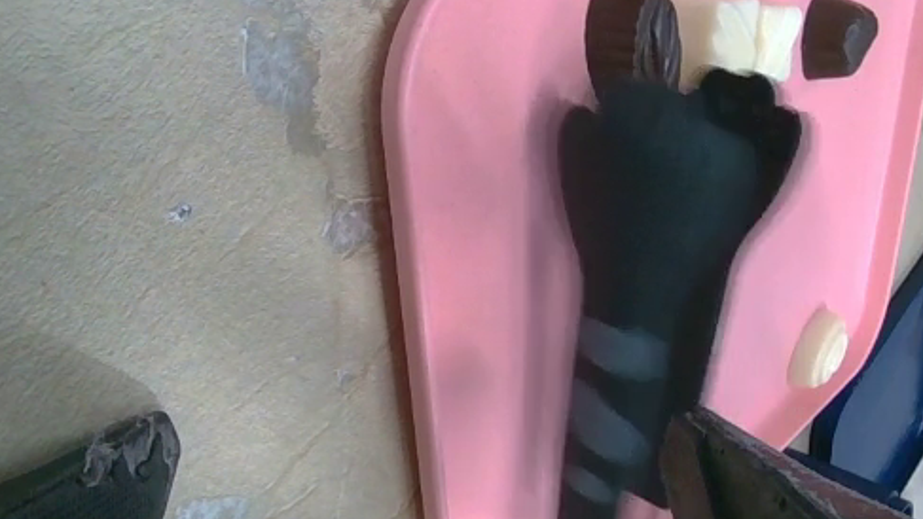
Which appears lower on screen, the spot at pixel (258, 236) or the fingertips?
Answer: The fingertips.
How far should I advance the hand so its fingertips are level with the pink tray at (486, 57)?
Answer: Around 79 mm.
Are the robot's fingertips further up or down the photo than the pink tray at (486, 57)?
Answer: Down.
